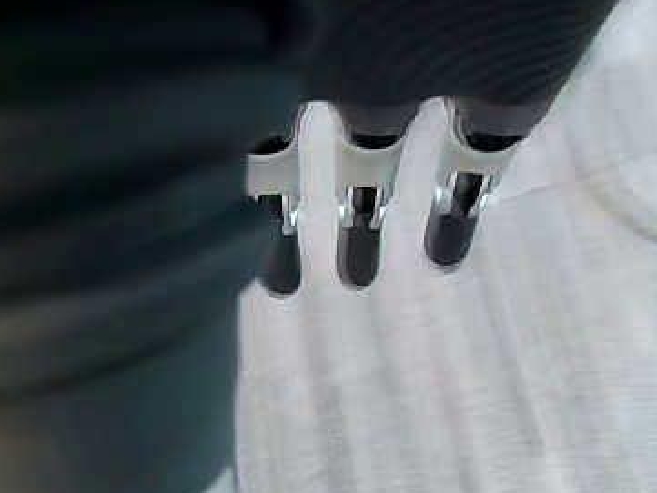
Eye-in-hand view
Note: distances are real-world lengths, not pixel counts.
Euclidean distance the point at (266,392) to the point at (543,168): 17.3 in
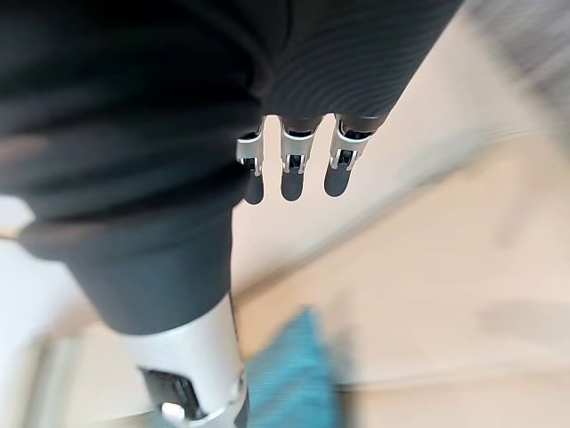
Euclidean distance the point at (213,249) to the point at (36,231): 1.4 in
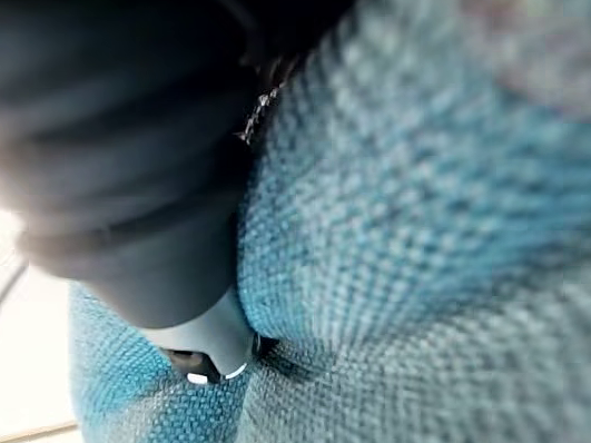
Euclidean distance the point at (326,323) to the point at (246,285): 0.8 in
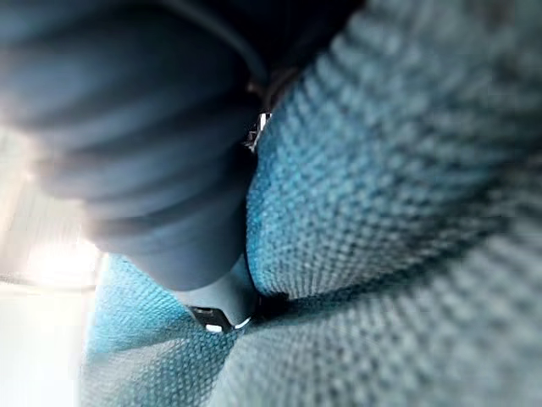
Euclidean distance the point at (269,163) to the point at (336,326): 1.7 in
